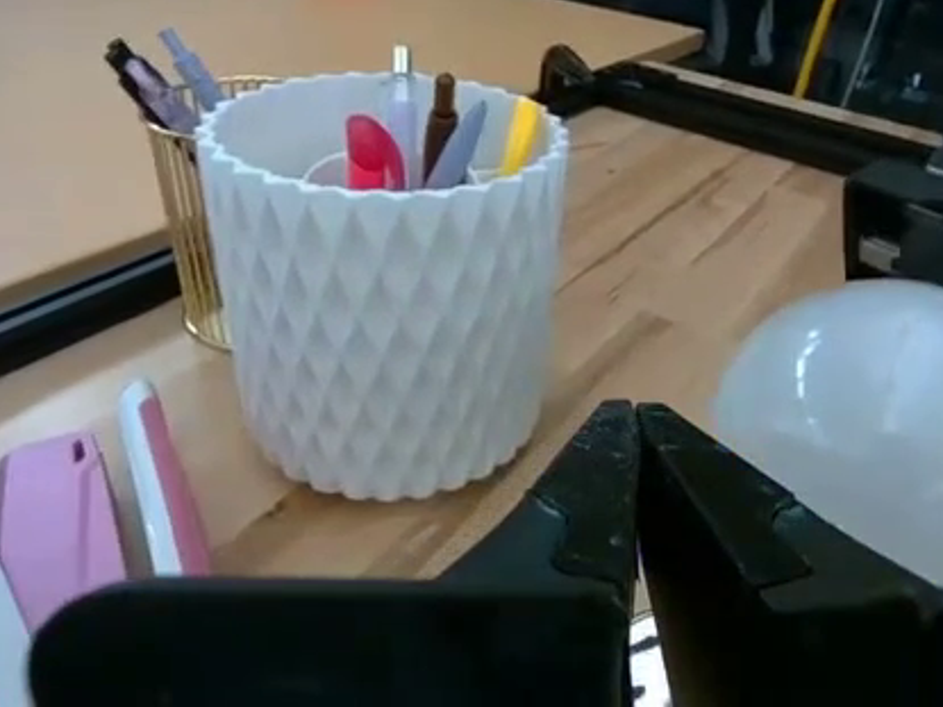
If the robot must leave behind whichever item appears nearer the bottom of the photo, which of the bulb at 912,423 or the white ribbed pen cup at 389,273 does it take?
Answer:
the white ribbed pen cup
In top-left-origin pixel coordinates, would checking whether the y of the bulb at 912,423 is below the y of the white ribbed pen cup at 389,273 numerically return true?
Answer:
no
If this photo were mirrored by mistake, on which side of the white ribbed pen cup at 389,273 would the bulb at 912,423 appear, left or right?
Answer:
left
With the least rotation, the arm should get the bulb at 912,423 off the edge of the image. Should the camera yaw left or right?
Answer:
left
